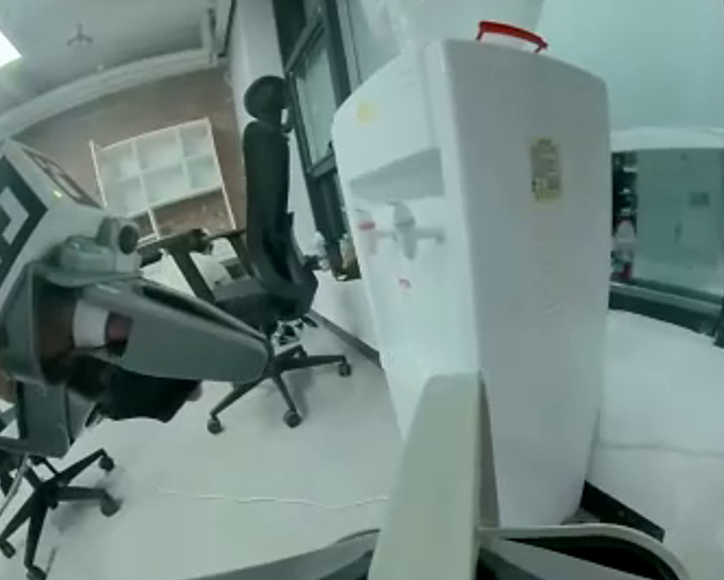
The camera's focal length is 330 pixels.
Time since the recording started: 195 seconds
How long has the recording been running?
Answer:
195 seconds
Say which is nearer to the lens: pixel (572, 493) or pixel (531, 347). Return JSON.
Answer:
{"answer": "pixel (531, 347)"}
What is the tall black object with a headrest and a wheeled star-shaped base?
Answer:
It is an office chair.
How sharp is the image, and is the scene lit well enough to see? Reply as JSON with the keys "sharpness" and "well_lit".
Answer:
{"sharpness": "somewhat soft", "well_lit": true}
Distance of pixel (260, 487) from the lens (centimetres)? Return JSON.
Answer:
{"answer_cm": 92.9}
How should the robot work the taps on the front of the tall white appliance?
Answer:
It should move the taps gently and have a container underneath to catch any water.
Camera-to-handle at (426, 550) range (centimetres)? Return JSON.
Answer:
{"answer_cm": 6.1}
